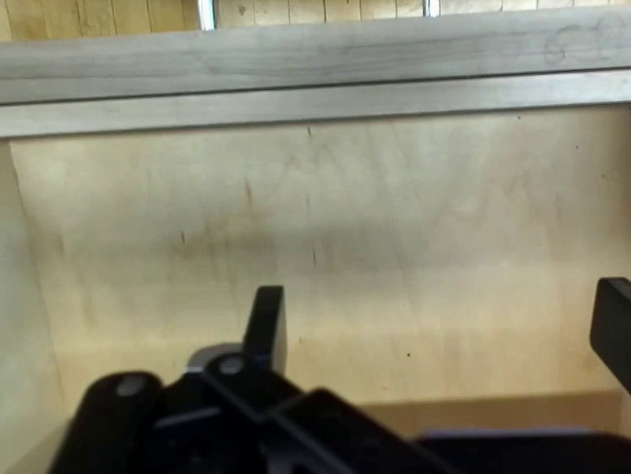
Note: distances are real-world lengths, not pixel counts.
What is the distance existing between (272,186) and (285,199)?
0.034ft

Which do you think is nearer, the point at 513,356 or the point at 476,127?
the point at 476,127

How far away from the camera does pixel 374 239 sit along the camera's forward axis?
0.324m

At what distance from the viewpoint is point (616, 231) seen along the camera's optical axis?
0.318 meters

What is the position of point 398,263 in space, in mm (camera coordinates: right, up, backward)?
(47, -15, -327)

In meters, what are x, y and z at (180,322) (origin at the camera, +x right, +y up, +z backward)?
(-0.079, -0.050, -0.341)

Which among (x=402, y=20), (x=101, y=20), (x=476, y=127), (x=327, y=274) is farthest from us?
(x=101, y=20)

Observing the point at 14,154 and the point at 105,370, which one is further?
the point at 105,370

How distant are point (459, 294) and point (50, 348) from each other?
24.4cm

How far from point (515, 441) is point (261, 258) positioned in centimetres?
24.7

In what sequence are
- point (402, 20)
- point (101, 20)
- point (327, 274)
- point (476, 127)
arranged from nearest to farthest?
point (402, 20) < point (476, 127) < point (327, 274) < point (101, 20)

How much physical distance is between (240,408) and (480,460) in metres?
0.041

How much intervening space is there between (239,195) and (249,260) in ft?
0.126

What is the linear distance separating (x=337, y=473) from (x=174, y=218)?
0.261 meters

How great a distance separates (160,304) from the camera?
339 millimetres

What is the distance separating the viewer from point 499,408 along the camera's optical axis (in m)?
0.350

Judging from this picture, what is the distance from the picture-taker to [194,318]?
34.1 centimetres

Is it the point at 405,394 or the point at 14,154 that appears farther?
the point at 405,394

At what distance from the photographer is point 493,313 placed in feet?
1.096

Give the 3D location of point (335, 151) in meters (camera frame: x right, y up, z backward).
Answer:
(0.011, 0.046, -0.311)

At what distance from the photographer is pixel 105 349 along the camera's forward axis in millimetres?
348

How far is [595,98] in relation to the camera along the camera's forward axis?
8.31 inches

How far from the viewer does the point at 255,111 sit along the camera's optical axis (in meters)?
0.215
